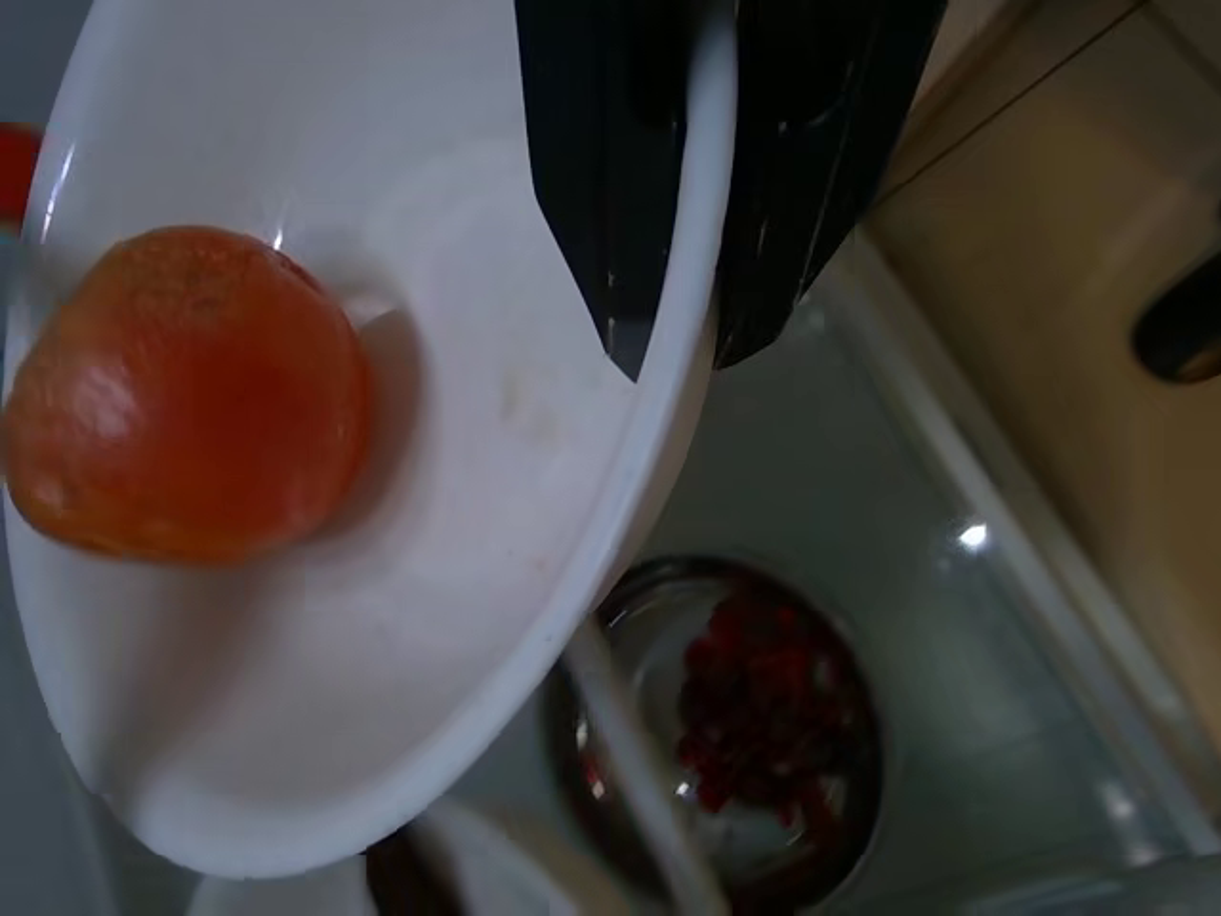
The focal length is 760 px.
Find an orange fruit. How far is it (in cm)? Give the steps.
Position in the image: (184, 395)
Edges: (173, 563), (205, 228)
Size in the image = sqrt((205 - 173)^2 + (563 - 228)^2) = 337 px
True size: about 5.9 cm
Distance = focal length * true size / size in the image = 760 * 5.9 / 337 = 13.3 cm
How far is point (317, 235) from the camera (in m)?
0.166
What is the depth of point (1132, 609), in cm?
59.8
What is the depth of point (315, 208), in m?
0.166
